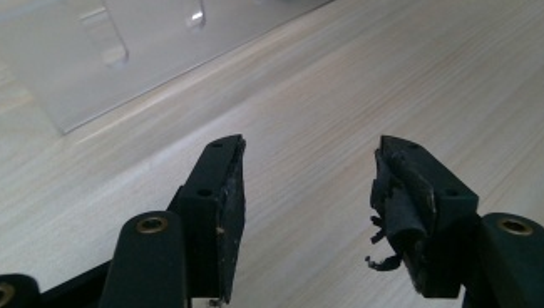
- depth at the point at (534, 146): 19.6 centimetres.
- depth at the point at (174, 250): 6.5 centimetres.
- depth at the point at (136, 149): 17.0 centimetres.
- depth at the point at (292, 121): 18.7 centimetres.
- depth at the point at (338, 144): 18.4 centimetres.
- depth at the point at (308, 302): 14.7 centimetres.
